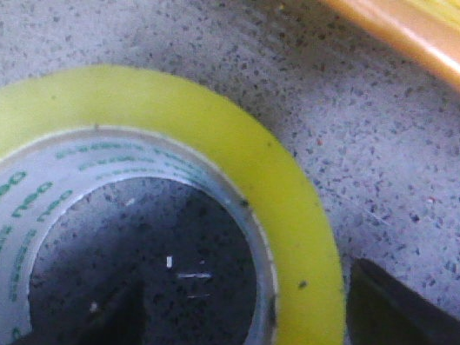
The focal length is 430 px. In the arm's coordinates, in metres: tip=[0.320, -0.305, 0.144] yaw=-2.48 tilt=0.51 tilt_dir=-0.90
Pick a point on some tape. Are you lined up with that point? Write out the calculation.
Tape: pixel (56, 136)
Going straight down, the gripper lands at: (241, 313)
Offset right in the image ~ -0.040 m
Offset up in the image ~ 0.039 m
Image right, in the arm's axes = (cos(yaw), sin(yaw)) = (cos(-2.48), sin(-2.48)) = (-0.789, -0.614)
Image up, in the arm's axes = (-sin(yaw), cos(yaw)) = (0.614, -0.789)
Move = offset right * image right + offset up * image up = -0.040 * (-0.789, -0.614) + 0.039 * (0.614, -0.789) = (0.056, -0.006) m
Target = tip + move = (0.320, -0.305) + (0.056, -0.006) = (0.376, -0.311) m
Distance to move = sqrt(0.056**2 + (-0.006)**2) = 0.056 m
Lined up (within 0.02 m)? 0.056 >= 0.02, so no
